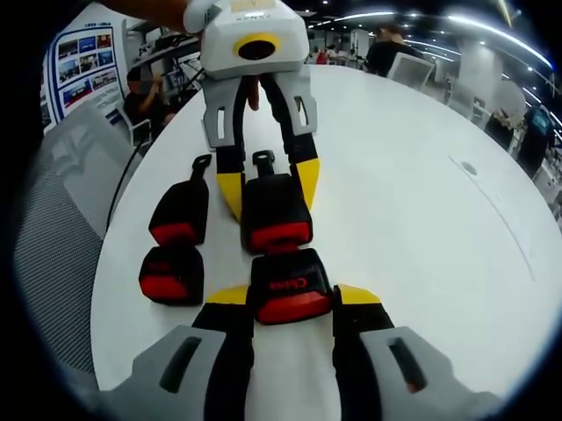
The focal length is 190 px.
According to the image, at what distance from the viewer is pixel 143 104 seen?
3.386ft

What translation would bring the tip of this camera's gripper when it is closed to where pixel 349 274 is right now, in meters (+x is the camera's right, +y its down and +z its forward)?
(0.043, -0.011, 0.004)

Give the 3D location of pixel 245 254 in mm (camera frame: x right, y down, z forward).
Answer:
(-34, 39, 147)

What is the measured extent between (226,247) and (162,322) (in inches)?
3.53

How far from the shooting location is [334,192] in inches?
7.41

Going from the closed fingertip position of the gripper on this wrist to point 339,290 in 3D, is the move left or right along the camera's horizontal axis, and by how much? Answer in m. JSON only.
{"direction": "right", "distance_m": 0.027}

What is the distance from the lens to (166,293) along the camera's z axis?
102 millimetres

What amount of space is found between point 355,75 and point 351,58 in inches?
170.98

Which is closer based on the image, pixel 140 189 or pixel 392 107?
pixel 140 189

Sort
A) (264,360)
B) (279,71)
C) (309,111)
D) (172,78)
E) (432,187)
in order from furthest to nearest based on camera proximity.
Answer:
(172,78) → (432,187) → (309,111) → (279,71) → (264,360)

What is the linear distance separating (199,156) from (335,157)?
0.196 metres

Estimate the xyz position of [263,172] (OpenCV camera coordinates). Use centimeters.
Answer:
(-2.5, -3.9, 20.1)

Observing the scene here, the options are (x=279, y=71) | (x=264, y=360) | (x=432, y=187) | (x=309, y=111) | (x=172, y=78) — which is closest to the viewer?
(x=264, y=360)

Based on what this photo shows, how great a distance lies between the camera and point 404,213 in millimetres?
163

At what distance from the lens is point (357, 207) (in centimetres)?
17.3

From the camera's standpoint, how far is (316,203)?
18.0 cm

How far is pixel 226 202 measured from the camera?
7.43 inches

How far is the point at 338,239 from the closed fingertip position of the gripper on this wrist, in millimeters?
59

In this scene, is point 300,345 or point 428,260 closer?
point 300,345

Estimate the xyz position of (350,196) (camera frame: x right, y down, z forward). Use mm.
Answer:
(66, -12, 184)

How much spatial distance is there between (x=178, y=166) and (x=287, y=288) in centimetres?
25.0

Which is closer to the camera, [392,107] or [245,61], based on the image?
[245,61]

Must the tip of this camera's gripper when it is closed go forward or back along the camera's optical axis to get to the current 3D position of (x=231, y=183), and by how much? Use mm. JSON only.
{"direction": "forward", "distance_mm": 25}

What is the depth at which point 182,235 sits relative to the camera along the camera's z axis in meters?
0.137

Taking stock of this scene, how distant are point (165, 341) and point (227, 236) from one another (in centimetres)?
11.8

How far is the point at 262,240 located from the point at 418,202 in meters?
0.173

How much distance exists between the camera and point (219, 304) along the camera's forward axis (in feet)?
0.264
